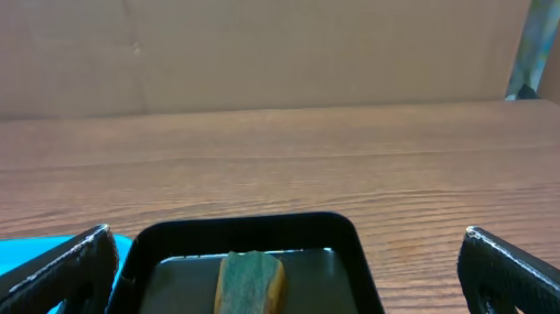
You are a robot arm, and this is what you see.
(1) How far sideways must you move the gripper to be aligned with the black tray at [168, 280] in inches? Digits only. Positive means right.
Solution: -4
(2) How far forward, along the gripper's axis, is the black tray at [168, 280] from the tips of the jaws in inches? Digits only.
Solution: 6
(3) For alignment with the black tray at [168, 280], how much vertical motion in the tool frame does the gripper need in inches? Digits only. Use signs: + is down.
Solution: 7
